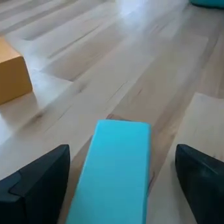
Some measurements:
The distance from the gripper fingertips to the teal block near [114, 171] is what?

Roughly 1.9 centimetres

